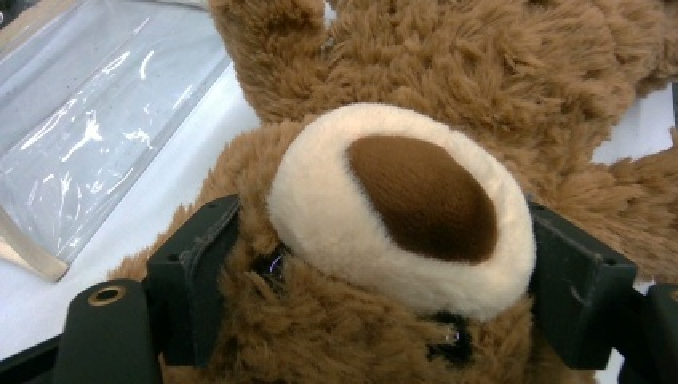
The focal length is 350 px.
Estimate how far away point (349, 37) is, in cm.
16.5
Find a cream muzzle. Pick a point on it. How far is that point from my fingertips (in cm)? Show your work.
Where the fingertips would meet: pixel (370, 212), depth ≈ 11.2 cm
Cream muzzle: pixel (323, 202), depth ≈ 7.7 cm
Ahead = object depth − fingertip depth = 7.7 − 11.2 = -3.5 cm
Right of the fingertips ≈ -1.4 cm
Down from the fingertips ≈ -0.4 cm
Distance = √(ahead² + right² + down²) = √((-3.5)² + (-1.4)² + (-0.4)²) = 3.8 cm
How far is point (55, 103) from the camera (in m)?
0.26
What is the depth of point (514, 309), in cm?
7.8
